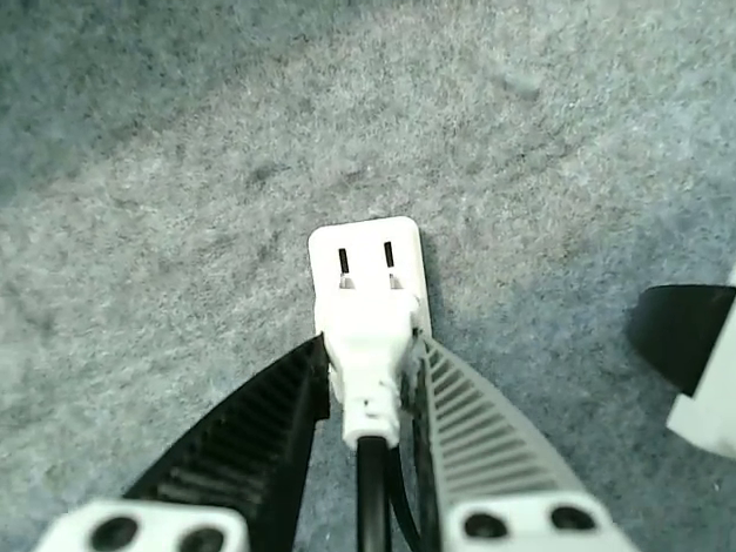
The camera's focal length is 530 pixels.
**Question:** Camera distance of point (626, 451)? Use a full sentence.
**Answer:** In camera coordinates, point (626, 451) has a depth of 175 millimetres.

**Question:** Quick one: depth of point (368, 146)? Use a full sentence.
**Answer:** Point (368, 146) appears at a camera distance of 154 millimetres.

**Question:** Say the depth of point (614, 498). Use a full sentence.
**Answer:** The camera is separated from point (614, 498) by 177 millimetres.

**Question:** Find the real distance, not the image one, between point (493, 236) and point (291, 311). Use a full sentence.
**Answer:** As the crow flies, point (493, 236) to point (291, 311) is 65 millimetres.

